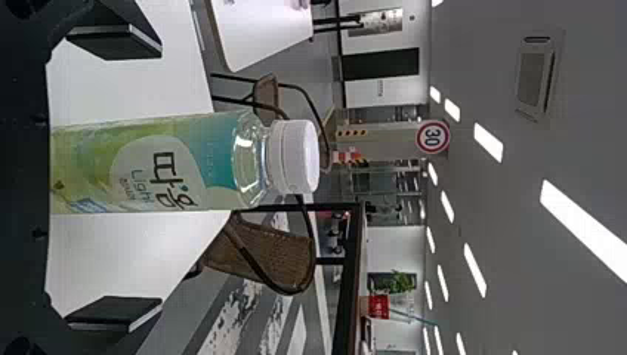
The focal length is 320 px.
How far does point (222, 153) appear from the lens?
6.13 inches

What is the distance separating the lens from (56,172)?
17.3 centimetres
